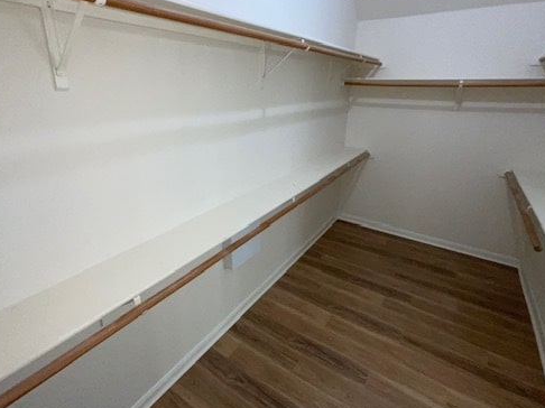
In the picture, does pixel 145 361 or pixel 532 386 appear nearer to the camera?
pixel 145 361

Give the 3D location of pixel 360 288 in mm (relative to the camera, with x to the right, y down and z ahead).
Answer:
(647, 619, 2277)

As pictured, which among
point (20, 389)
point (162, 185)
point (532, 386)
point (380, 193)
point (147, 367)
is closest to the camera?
point (20, 389)

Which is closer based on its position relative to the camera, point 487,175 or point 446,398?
point 446,398

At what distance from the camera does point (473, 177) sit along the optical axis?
102 inches

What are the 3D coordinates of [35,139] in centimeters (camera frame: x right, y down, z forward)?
(-65, -18, 74)

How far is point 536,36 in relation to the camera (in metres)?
2.10

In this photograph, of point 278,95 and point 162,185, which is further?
point 278,95

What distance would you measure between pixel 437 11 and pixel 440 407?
8.84 ft

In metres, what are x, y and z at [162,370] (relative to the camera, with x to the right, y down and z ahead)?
(-0.54, 0.80, 1.44)

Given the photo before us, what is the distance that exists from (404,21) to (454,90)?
0.73 m

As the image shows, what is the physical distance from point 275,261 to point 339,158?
3.42ft

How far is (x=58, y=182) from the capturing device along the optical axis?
821 millimetres

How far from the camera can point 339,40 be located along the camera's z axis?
231 cm

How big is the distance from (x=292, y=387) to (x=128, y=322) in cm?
102

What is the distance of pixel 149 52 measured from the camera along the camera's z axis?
96 centimetres

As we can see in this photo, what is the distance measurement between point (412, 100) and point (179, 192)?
236 centimetres

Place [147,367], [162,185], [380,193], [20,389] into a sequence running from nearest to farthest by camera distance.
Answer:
[20,389], [162,185], [147,367], [380,193]

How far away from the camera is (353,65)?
8.55ft

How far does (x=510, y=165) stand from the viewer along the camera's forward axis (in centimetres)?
245

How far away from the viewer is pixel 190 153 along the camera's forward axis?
1.23m

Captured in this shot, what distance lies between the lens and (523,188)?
6.29 feet

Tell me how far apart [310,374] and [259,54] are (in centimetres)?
171
